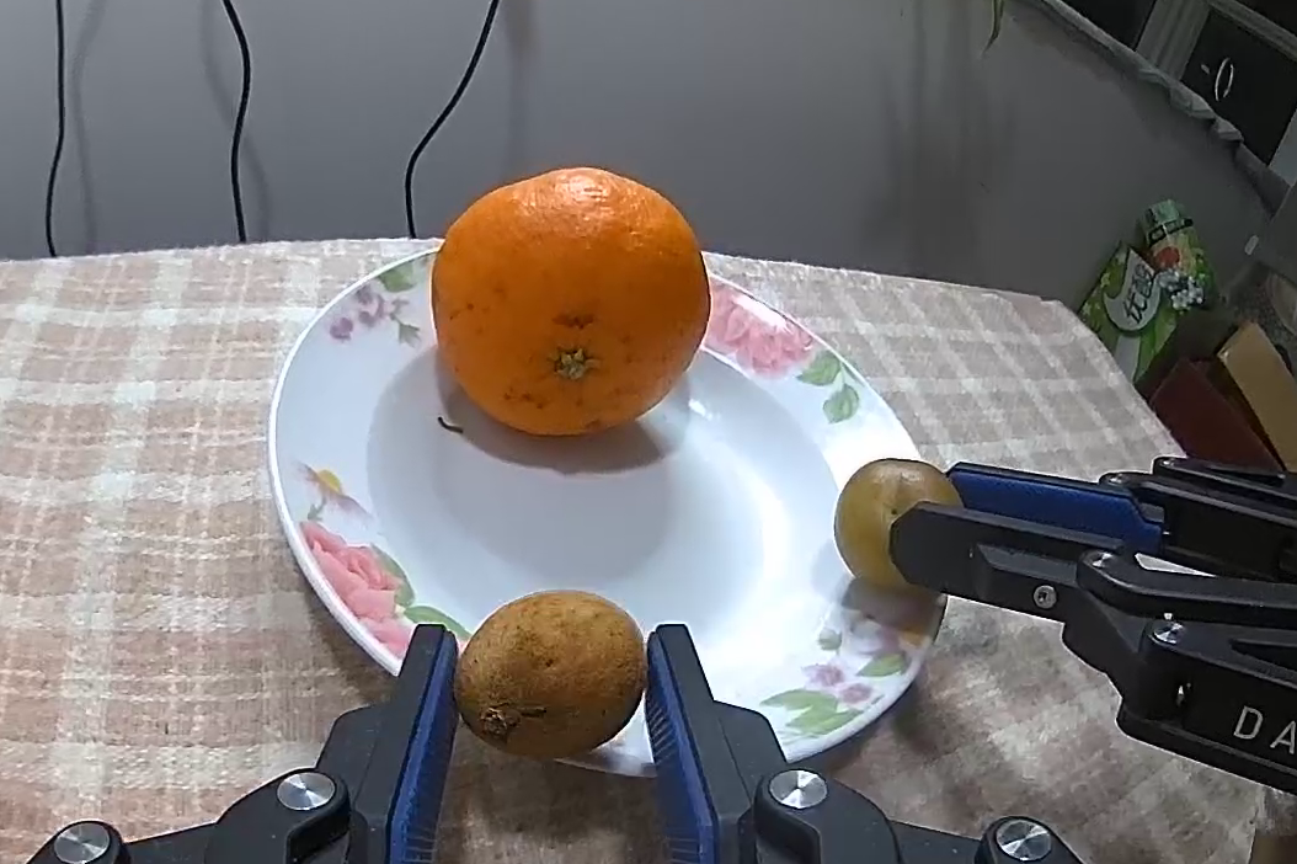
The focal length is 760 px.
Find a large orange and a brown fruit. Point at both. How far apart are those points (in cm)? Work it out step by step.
Large orange: at (569, 287), depth ≈ 17.4 cm
Brown fruit: at (555, 670), depth ≈ 10.6 cm
Difference across the image ≈ 7.0 cm
Depth difference = 17.4 − 10.6 = 6.8 cm
Distance = √(difference across the image² + depth difference²) = √(7.0² + 6.8²) = 9.8 cm
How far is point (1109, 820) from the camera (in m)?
0.162
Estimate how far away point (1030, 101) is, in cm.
50.2
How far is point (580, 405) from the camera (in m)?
0.192
